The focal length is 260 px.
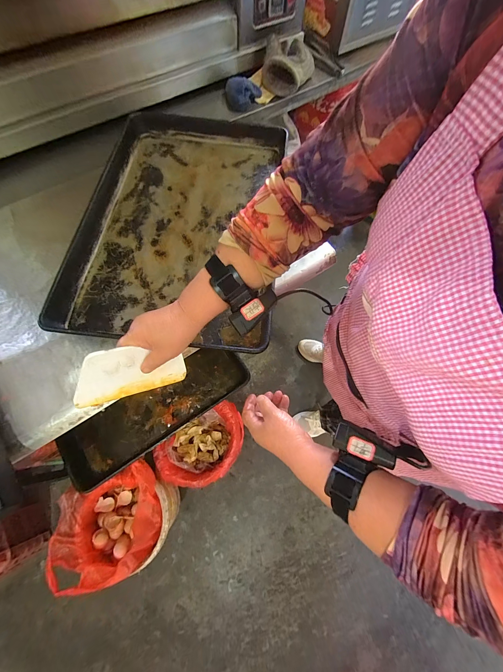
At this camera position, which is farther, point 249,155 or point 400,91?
point 249,155

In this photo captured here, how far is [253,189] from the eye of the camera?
2.120 ft

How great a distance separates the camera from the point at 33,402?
45.8 centimetres

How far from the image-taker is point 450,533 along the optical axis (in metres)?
0.229

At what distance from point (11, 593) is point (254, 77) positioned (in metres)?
1.938

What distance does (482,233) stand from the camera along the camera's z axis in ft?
0.532

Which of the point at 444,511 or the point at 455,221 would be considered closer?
the point at 455,221

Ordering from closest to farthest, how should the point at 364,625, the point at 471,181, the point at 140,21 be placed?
the point at 471,181
the point at 140,21
the point at 364,625

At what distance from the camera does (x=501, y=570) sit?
7.47 inches

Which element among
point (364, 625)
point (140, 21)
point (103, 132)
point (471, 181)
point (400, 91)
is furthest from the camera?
point (364, 625)

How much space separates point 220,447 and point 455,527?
2.654ft

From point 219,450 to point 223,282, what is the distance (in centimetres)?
79.3

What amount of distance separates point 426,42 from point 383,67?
0.128 ft

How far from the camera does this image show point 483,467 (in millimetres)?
175

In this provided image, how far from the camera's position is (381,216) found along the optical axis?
0.238m

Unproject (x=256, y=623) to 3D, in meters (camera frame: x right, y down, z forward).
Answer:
(0.019, 1.002, 0.916)

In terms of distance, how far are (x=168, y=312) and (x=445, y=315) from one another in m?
0.291

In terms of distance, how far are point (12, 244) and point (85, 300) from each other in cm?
23.2

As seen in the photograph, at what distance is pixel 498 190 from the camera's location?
0.503 ft

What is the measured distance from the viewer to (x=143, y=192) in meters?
0.626

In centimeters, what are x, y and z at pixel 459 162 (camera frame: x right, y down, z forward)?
(13.4, -11.2, 16.7)

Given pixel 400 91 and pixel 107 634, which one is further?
pixel 107 634

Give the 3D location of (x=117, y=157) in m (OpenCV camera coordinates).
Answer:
(-0.340, -0.453, 0.668)
